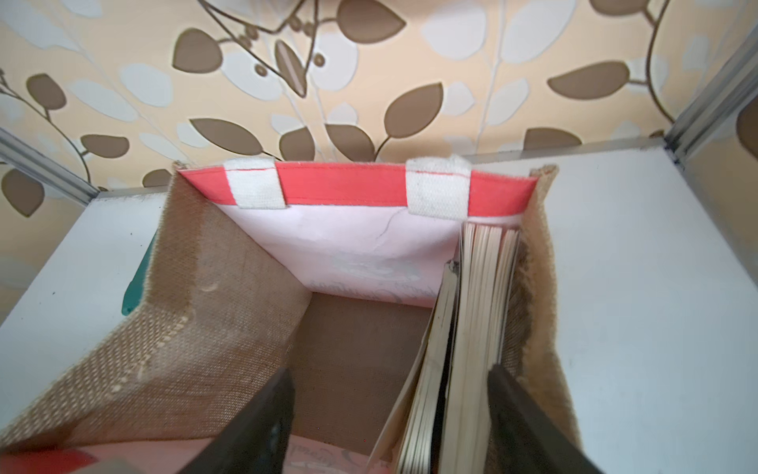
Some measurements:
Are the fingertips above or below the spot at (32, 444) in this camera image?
The fingertips appear above the spot at (32, 444) in the camera image.
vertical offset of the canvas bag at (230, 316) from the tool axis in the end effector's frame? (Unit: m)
Move the gripper 0.061 m down.
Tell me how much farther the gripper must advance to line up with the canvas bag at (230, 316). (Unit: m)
0.096 m along the approach axis.
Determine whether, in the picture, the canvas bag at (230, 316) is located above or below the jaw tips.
The canvas bag at (230, 316) appears above the jaw tips in the picture.
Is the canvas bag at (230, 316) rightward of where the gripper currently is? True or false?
false
